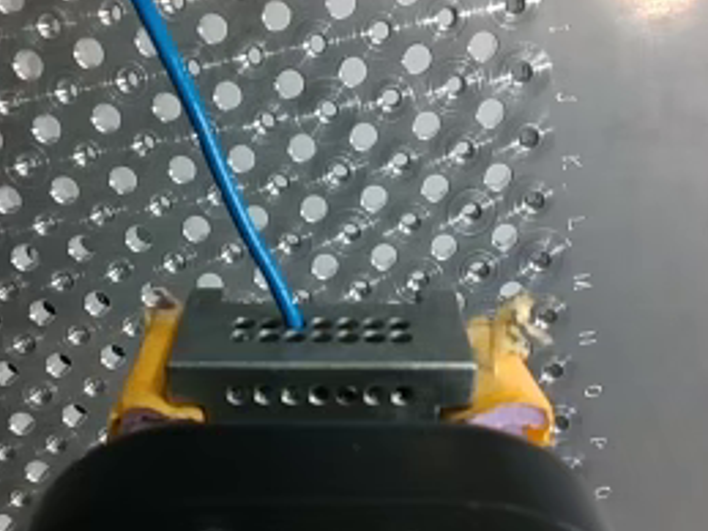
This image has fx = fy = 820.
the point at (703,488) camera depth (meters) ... 0.328
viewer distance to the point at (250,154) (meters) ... 0.289
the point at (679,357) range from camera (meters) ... 0.312
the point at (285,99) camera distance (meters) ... 0.287
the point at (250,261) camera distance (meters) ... 0.285
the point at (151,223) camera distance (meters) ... 0.283
